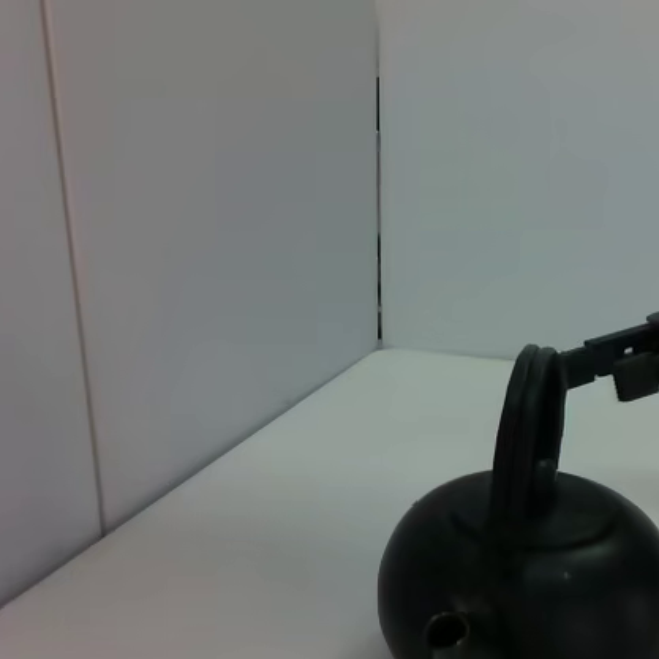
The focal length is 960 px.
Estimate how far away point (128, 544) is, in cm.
58.1
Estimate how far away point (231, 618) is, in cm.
50.5
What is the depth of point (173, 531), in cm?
59.5
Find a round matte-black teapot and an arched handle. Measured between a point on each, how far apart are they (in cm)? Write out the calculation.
Round matte-black teapot: at (531, 585), depth ~ 38.8 cm
Arched handle: at (528, 446), depth ~ 39.1 cm
Difference in the image plane ~ 5.6 cm
Depth difference = 39.1 - 38.8 = 0.3 cm
Distance = sqrt(difference in the image plane**2 + depth difference**2) = sqrt(5.6**2 + 0.3**2) = 5.6 cm
